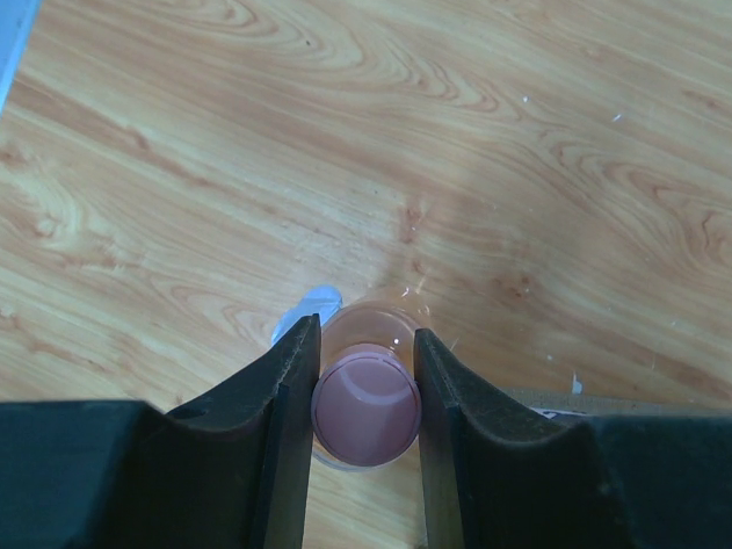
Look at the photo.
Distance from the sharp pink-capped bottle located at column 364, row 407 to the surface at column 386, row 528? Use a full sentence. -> The surface at column 386, row 528 and the sharp pink-capped bottle located at column 364, row 407 are 270 millimetres apart.
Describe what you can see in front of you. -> I'm looking down at a light wood-grain surface, with my dark gripper fingers around an object that has a round, pinkish top. A pale blue piece shows just behind it, and part of something blue is in the upper left corner. Something with a brownish edge is partly hidden at the lower right.
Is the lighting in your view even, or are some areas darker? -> Some areas are darker, with soft shadows.
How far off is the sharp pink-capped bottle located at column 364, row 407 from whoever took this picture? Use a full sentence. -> In this image, the depth of the sharp pink-capped bottle located at column 364, row 407 is roughly 117 millimetres.
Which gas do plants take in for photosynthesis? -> Carbon dioxide.
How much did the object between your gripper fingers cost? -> I can't tell from the photo.
